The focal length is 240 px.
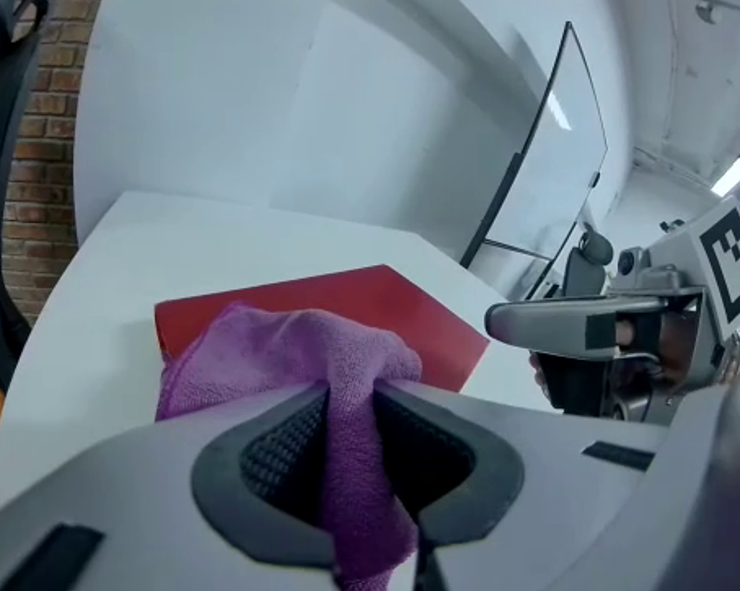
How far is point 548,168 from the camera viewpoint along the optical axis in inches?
31.66

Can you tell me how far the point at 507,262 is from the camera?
1.903 m

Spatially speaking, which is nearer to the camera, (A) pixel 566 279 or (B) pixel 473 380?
(B) pixel 473 380

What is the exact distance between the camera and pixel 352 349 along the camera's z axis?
10.8cm

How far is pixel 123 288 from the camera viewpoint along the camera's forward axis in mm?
173

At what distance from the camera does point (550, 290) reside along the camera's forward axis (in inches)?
99.64

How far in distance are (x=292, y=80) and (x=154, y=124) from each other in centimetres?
27.2

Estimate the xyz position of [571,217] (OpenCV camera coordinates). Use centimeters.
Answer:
(132.1, -46.2, 132.8)

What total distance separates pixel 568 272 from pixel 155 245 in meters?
1.401

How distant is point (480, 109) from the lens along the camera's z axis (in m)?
0.814

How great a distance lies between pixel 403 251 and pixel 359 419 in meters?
0.534

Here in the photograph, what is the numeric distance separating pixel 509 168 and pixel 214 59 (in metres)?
0.856

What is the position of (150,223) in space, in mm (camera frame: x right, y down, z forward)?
(-317, -96, 267)

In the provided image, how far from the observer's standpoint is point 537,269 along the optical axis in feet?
8.106

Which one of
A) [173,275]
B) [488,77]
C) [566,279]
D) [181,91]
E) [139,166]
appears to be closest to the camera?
[173,275]

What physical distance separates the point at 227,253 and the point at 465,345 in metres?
0.314

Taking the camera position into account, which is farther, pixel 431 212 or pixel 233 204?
pixel 431 212

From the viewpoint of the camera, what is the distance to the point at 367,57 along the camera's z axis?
50.4cm

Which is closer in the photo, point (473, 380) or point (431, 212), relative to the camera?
point (473, 380)

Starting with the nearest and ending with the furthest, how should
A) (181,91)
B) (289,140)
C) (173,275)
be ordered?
(173,275) → (181,91) → (289,140)

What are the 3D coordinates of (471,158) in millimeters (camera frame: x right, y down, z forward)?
(467, -595, 961)

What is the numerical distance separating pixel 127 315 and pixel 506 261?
217.5cm

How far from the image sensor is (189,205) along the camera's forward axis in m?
0.356
